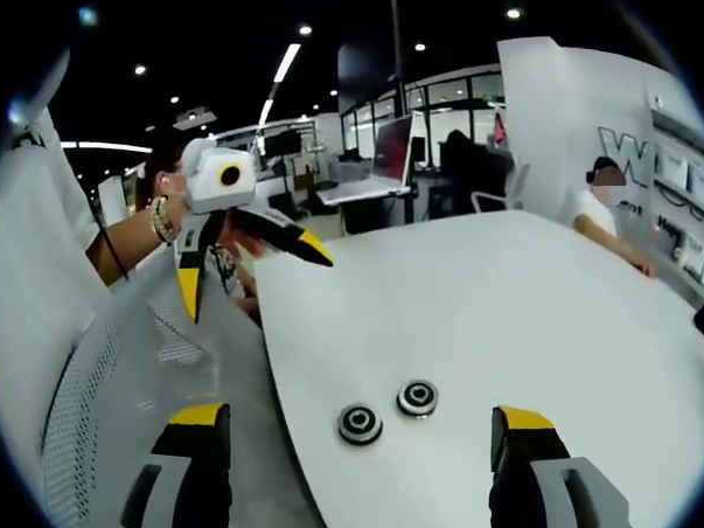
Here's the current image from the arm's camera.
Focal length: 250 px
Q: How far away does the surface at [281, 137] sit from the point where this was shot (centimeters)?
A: 316.6
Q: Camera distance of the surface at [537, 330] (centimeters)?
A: 29.2
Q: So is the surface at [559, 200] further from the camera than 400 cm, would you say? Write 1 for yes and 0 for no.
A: 0
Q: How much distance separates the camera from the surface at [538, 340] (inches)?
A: 10.8
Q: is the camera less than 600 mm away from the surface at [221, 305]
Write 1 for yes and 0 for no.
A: 1
